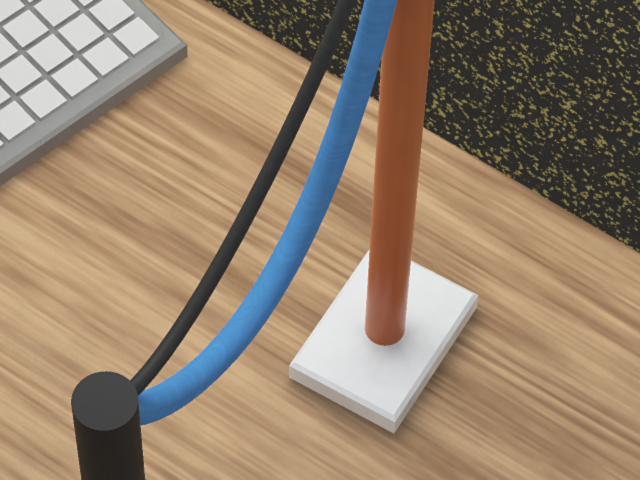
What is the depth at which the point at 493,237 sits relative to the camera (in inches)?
49.51

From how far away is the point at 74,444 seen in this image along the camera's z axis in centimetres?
119.7

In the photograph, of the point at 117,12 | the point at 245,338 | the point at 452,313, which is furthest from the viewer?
the point at 117,12

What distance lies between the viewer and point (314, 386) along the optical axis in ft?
3.96

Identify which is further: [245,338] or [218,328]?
[218,328]

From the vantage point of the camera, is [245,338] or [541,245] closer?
[245,338]

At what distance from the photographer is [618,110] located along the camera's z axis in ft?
4.99

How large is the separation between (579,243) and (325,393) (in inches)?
5.76

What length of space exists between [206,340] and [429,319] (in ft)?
0.34

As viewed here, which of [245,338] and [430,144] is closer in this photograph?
[245,338]

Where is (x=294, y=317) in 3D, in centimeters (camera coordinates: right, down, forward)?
(-1.2, 3.6, 123.3)

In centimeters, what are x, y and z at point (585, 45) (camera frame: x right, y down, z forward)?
(14.8, -10.9, 149.3)

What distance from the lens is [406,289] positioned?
1.18 metres

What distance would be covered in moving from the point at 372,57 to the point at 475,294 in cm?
27.1

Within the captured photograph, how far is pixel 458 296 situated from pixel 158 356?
322mm

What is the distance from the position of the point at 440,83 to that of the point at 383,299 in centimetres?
45.9

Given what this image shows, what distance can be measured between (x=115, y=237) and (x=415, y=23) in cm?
29.9

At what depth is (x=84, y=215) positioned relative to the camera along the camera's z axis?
4.134 feet

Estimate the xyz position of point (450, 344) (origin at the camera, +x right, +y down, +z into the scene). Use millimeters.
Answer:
(60, 48, 1221)

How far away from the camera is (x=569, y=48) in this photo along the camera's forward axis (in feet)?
4.94

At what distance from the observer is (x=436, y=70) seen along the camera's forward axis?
5.271 feet

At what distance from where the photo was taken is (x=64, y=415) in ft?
3.95

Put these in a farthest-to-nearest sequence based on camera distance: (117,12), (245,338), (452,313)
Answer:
(117,12) → (452,313) → (245,338)
